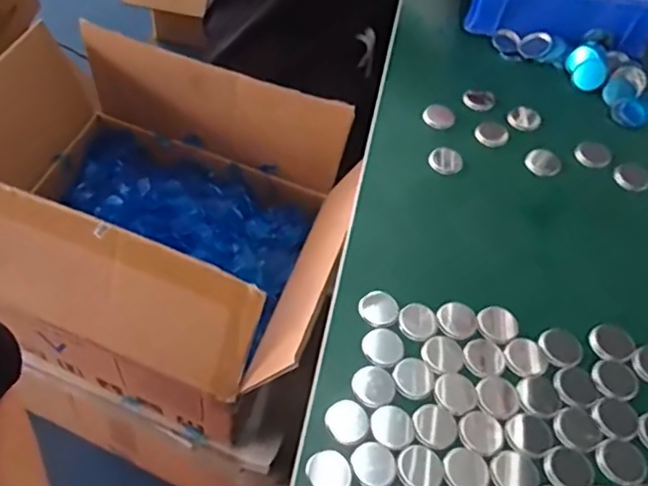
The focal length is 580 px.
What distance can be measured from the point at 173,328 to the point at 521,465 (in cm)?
34.4

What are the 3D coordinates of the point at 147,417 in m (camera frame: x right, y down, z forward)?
(-0.249, 0.247, 0.793)

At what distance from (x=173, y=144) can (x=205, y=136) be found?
0.069 m

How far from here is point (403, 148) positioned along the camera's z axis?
580 mm

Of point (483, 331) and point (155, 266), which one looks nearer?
point (483, 331)

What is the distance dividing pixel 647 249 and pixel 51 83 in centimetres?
69.8

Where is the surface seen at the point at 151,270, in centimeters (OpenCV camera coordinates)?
(-17.7, 2.8, 57.5)

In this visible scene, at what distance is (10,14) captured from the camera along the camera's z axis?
46.50 inches

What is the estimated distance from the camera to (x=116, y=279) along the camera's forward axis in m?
0.595

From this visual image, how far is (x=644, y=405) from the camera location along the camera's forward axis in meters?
0.465

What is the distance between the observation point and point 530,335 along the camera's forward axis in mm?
485

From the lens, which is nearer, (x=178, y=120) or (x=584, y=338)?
(x=584, y=338)

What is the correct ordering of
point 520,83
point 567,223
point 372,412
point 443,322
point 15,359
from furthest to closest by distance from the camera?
point 520,83, point 567,223, point 443,322, point 372,412, point 15,359

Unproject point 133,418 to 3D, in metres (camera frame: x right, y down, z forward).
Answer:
(-0.279, 0.258, 0.817)

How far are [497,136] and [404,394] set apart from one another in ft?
0.991

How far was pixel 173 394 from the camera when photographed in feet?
2.459

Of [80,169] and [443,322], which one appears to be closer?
[443,322]

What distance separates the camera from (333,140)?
0.720 meters

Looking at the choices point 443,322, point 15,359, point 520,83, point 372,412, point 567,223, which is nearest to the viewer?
point 15,359

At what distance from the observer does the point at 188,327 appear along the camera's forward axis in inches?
23.20

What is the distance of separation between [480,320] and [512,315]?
0.027 meters

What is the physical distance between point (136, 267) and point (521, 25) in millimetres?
495

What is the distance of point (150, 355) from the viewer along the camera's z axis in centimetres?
62.9
